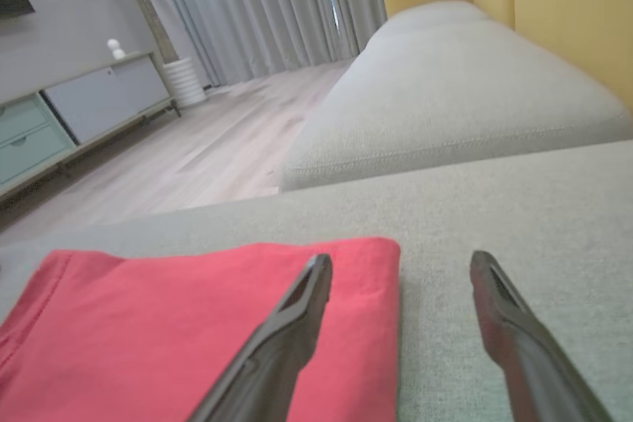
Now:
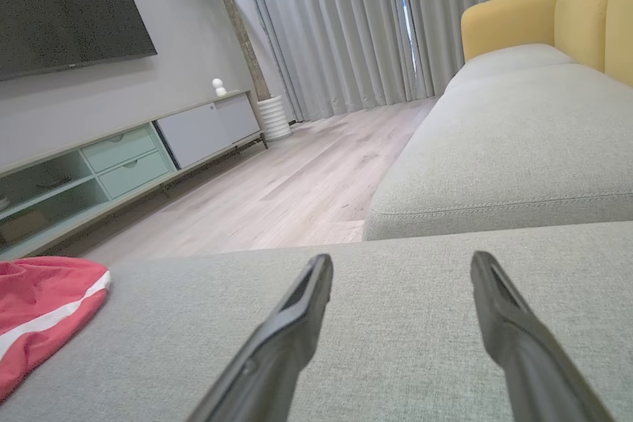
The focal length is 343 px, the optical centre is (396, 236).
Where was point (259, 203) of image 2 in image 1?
[175, 176]
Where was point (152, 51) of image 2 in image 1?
[28, 9]
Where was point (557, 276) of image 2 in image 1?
[432, 202]
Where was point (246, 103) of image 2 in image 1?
[150, 67]
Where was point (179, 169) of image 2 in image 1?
[78, 145]
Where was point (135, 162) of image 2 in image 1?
[23, 139]
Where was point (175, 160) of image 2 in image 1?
[72, 134]
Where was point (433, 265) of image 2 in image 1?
[328, 204]
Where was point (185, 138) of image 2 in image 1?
[81, 109]
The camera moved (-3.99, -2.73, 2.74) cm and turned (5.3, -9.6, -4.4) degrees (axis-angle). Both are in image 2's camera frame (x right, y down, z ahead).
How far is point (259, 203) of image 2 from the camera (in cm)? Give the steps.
In image 1: (175, 176)
Lens distortion: small
Without the rotation = (175, 176) rotated by (-5.3, 9.6, 4.4) degrees = (255, 199)
Disparity in x = 255 - 259 = -4 px, too small to triangulate
Estimated depth ≈ 173.7 cm
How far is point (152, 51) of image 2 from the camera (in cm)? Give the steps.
In image 1: (28, 9)
Lens distortion: too large to triangulate
Estimated depth ≈ 225.0 cm
